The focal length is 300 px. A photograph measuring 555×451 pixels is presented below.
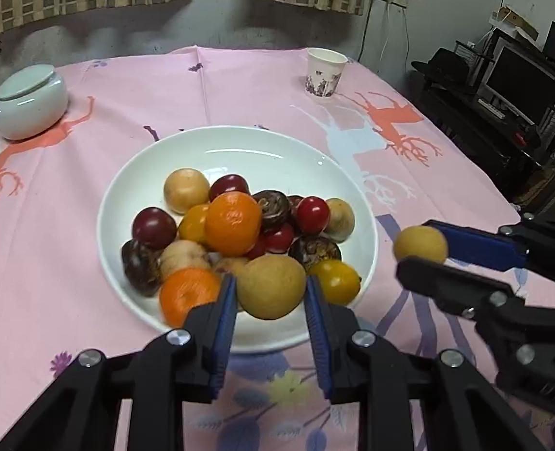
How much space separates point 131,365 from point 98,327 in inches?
6.58

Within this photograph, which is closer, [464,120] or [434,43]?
[464,120]

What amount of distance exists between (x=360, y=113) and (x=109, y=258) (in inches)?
17.54

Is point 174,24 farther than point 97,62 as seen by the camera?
Yes

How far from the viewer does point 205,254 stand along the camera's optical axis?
0.729 ft

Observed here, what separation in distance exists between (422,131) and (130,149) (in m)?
0.468

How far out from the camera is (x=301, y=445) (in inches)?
6.67

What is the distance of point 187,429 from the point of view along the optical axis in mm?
165

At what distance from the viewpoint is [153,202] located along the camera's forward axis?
0.277 m

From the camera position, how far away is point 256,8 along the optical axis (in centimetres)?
87.4

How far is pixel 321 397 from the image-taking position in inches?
7.78

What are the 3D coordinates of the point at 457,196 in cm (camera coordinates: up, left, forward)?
(3.9, -26.2, 37.5)

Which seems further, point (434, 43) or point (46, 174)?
point (434, 43)

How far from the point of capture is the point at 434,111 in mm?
1140

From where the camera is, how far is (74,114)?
1.200 ft

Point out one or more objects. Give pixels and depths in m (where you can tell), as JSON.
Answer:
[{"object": "small tan fruit", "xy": [421, 243], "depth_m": 0.127}, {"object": "paper cup", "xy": [325, 72], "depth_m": 0.453}, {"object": "tan pear-like fruit", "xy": [270, 286], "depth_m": 0.108}, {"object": "white plate", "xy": [125, 208], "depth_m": 0.255}, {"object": "monitor", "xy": [521, 82]}, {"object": "pale lidded ceramic jar", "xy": [30, 101], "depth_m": 0.285}]

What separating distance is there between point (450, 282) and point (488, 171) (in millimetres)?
1154

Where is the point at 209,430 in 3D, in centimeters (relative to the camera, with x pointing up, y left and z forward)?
(-14.4, 4.6, 16.8)
